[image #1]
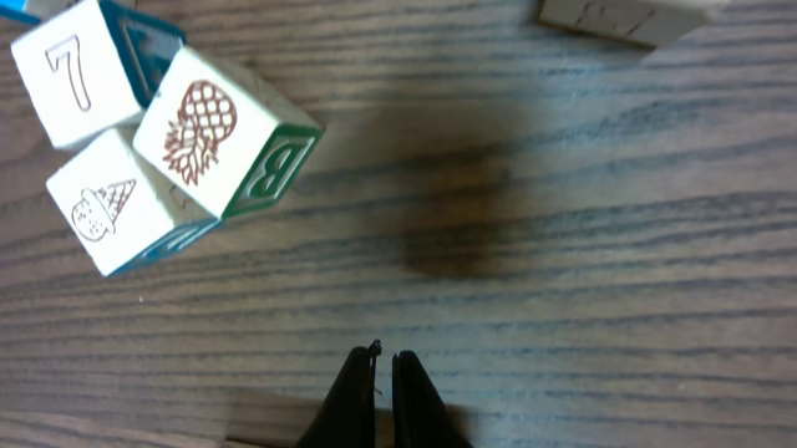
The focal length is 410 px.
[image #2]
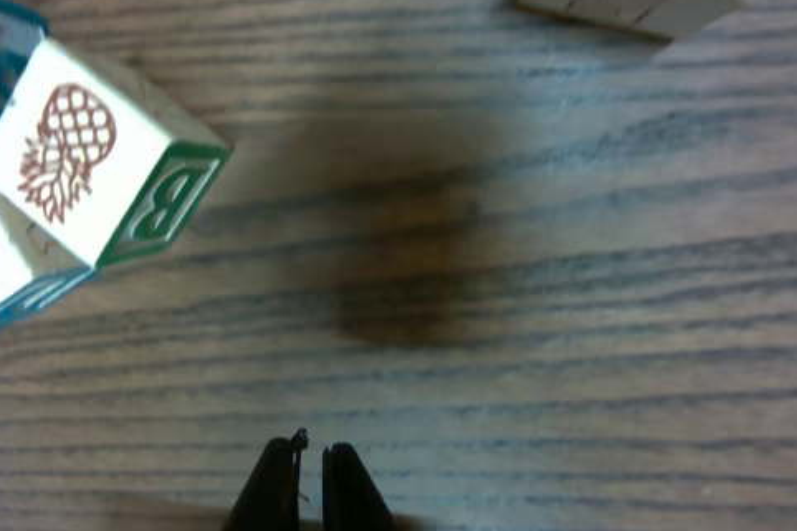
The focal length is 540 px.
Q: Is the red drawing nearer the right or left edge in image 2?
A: left
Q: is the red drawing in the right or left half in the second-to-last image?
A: left
